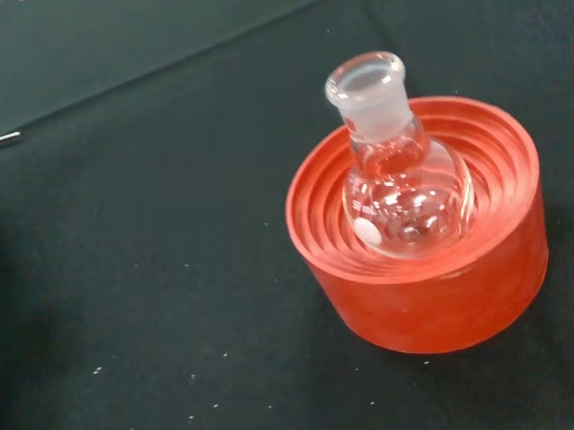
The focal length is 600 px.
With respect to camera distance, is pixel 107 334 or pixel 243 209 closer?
pixel 107 334

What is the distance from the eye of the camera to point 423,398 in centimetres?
22.4

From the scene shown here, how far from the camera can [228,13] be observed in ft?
1.598

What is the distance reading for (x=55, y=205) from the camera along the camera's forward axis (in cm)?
39.8

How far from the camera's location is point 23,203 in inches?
16.25

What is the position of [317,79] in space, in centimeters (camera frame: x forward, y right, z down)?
(38.4, 1.9, -8.7)

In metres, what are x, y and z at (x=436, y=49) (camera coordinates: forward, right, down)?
(0.360, 0.089, -0.098)

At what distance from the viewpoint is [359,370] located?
0.241 meters

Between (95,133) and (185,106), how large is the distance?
74 millimetres

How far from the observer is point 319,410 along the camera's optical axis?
0.236 m

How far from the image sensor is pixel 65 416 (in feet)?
0.918

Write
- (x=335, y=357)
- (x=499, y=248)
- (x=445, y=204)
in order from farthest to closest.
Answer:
(x=335, y=357) → (x=445, y=204) → (x=499, y=248)

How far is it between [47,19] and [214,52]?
267 millimetres

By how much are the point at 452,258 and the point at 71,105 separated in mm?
372

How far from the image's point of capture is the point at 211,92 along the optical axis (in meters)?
0.419

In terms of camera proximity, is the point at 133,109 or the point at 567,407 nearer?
the point at 567,407

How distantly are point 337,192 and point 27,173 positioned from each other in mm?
275
